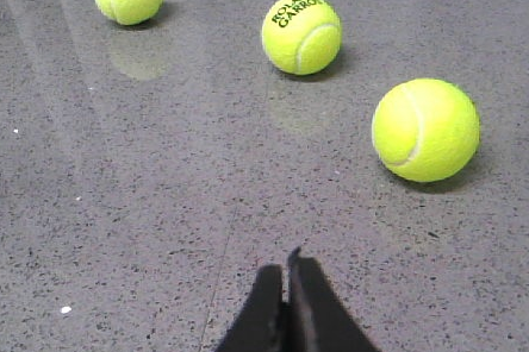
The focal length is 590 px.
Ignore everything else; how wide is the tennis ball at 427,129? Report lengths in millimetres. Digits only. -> 65
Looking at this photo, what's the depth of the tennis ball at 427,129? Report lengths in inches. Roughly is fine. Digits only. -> 14
